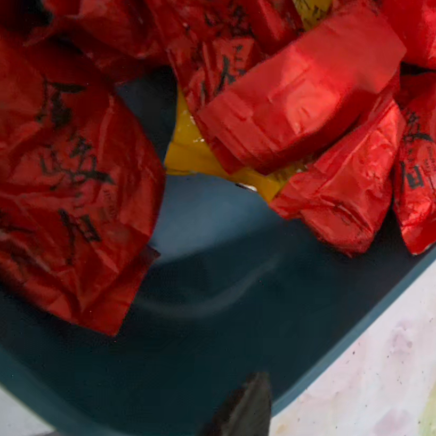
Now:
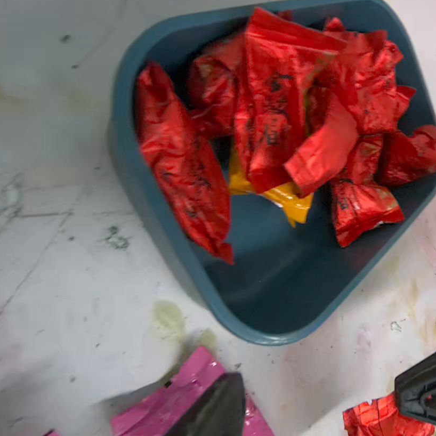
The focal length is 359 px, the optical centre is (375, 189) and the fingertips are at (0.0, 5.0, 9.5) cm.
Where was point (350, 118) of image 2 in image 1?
[386, 37]
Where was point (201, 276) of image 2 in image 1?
[22, 378]
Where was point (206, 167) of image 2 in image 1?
[95, 146]
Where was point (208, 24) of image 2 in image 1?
out of view
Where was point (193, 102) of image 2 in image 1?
[42, 11]
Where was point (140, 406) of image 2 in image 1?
out of view
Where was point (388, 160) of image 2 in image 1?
out of view
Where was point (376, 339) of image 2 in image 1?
[420, 338]
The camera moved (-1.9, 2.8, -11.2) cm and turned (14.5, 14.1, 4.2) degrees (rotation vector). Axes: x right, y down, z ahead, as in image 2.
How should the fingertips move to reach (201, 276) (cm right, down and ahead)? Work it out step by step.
Match in image 1: (22, 378)
Lens distortion: small
Without the rotation = (22, 378) rotated by (-14.5, -14.1, -4.2) degrees = (-340, 699)
Shift in x = -340 - 201 = -541 px
Pixels from centre = -340 - 375 = -715 px
Depth = (focal length · move right - pixels from centre · move ahead) / shift = (359 · (-1.9) - (-715) · (-11.2)) / (-541) = (-682.1 - 8008) / (-541) = -8690.1 / (-541) = 16.1 cm
Right of the camera ≈ -7.8 cm
Down from the camera ≈ 3.7 cm
Offset = (right, down, depth) - fingertips = (-7.8, 3.7, 16.1) - (0.0, 5.0, 9.5) = (-7.8, -1.3, 6.6) cm
If I closed now, would that point be between the fingertips? no
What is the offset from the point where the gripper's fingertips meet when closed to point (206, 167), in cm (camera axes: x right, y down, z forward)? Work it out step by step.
Match in image 1: (95, 146)
Lens distortion: small
Without the rotation = (95, 146) rotated by (-14.5, -14.1, -4.2) degrees = (-89, 269)
Shift in x = -89 - 206 = -295 px
Pixels from centre = -89 - 375 = -464 px
Depth = (focal length · move right - pixels from centre · move ahead) / shift = (359 · (-1.9) - (-464) · (-11.2)) / (-295) = (-682.1 - 5196.8) / (-295) = -5878.9 / (-295) = 19.9 cm
Right of the camera = (x - centre x) · depth / focal length = (206 - 375) · 19.9 / 359 = -9.4 cm
Down from the camera = (y - centre y) · depth / focal length = (167 - 189) · 19.9 / 359 = -1.2 cm
Offset = (right, down, depth) - fingertips = (-9.4, -1.2, 19.9) - (0.0, 5.0, 9.5) = (-9.4, -6.2, 10.4) cm
If I closed now, would that point be between the fingertips? no
